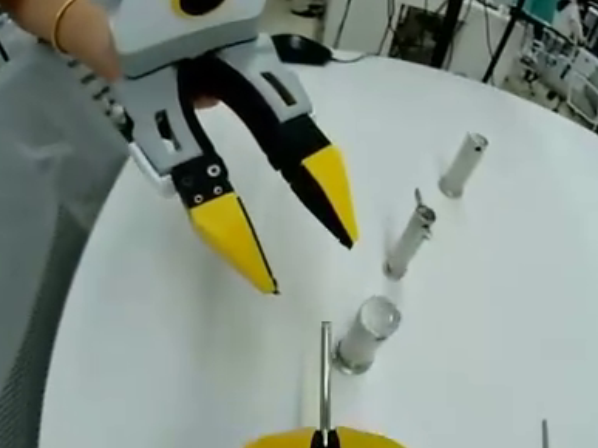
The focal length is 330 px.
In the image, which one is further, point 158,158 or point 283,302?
point 283,302

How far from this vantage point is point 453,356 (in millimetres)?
186

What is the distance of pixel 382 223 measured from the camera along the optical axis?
0.25 meters

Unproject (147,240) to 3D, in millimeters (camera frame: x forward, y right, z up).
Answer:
(229, -114, -8)

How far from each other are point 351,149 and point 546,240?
21.8 centimetres

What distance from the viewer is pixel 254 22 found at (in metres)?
0.15

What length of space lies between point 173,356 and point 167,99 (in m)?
0.14

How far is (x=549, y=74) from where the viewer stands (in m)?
1.80

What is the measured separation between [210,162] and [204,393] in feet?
0.41

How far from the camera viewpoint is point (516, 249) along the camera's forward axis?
0.25m

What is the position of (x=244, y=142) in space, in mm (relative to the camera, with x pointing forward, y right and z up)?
(306, -52, 79)

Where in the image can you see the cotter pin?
(325, 373)

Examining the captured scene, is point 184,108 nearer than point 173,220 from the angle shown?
Yes

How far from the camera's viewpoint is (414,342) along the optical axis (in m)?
0.19

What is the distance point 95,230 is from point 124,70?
15.3 centimetres

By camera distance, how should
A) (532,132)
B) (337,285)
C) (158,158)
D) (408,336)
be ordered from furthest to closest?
(532,132), (337,285), (408,336), (158,158)

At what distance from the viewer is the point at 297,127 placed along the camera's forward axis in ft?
0.51

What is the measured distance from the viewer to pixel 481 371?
17.9 centimetres
